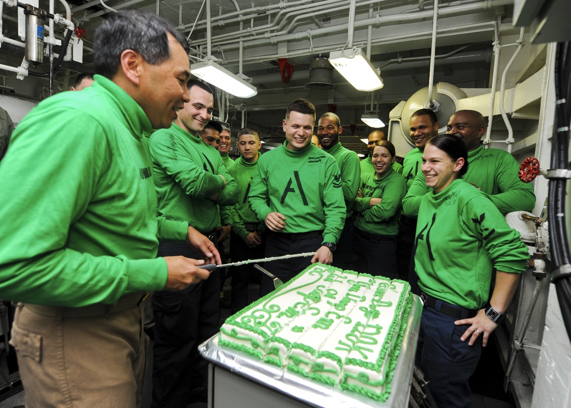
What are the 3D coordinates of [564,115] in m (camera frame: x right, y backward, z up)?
(0.74, -0.85, 0.23)

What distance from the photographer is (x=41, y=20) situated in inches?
110

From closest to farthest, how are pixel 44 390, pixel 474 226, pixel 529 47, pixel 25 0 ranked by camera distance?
pixel 44 390, pixel 474 226, pixel 25 0, pixel 529 47

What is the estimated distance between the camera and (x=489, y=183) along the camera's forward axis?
9.52ft

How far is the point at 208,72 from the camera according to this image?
3883 mm

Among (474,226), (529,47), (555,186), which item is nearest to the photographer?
(555,186)

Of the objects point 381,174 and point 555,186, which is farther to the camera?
point 381,174

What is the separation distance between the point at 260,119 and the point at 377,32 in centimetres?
835

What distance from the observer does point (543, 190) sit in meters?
2.61

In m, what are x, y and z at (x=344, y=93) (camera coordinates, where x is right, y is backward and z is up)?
(1.48, -8.10, 2.79)

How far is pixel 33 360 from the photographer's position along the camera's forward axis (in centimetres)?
112

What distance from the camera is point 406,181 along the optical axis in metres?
4.04

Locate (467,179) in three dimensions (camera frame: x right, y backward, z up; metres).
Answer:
(1.70, -2.99, 0.23)

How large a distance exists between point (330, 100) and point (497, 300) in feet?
22.9

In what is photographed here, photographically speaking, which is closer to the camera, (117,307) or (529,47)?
(117,307)

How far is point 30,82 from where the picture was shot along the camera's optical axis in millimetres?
7266

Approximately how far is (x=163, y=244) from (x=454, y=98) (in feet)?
13.5

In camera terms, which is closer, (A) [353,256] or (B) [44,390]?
(B) [44,390]

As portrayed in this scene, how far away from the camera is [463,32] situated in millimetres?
4324

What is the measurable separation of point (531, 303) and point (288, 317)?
1.76m

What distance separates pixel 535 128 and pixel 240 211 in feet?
11.2

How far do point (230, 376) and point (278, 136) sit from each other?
565 inches

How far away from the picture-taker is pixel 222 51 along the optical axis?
548cm
